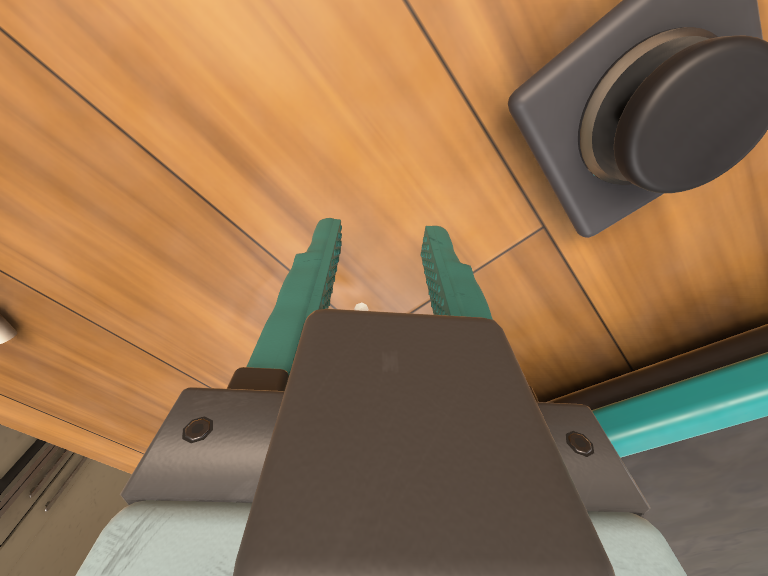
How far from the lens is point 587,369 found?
0.888 ft

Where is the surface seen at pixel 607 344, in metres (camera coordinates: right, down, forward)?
(0.174, 0.044, 0.255)

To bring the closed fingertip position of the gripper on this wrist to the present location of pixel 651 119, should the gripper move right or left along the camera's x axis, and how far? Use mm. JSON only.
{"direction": "right", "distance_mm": 96}

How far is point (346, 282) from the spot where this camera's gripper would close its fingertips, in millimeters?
62

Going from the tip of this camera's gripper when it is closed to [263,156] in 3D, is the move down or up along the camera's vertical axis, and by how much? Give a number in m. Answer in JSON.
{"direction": "up", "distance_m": 0.044}

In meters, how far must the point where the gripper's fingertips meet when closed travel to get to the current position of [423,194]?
0.041

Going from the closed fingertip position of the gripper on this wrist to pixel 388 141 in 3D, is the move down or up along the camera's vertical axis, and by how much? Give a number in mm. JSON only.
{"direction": "up", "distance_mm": 50}

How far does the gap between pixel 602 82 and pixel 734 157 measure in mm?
57

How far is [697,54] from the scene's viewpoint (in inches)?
4.22

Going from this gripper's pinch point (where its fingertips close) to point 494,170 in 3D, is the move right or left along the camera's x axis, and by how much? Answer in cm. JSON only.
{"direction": "right", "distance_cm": 6.1}

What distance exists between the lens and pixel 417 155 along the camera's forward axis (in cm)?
17.4

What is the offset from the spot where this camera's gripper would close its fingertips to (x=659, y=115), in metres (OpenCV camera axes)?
(0.099, -0.035, -0.051)

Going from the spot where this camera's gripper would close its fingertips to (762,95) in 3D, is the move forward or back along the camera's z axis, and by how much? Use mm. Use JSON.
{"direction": "back", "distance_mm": 54}

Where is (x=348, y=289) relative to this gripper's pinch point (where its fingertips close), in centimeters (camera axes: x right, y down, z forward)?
(-2.3, 2.7, 5.5)

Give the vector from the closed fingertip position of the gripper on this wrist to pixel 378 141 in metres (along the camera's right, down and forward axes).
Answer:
(-0.002, -0.050, 0.003)

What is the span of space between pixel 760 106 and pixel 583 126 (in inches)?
2.11

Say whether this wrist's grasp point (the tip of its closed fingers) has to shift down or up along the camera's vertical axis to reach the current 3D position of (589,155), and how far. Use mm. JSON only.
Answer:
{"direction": "up", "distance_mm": 34}

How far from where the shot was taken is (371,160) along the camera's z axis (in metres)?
0.175

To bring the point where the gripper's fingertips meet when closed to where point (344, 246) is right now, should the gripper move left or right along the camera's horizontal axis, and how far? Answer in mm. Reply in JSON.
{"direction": "left", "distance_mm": 24}

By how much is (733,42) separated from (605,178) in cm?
5.7
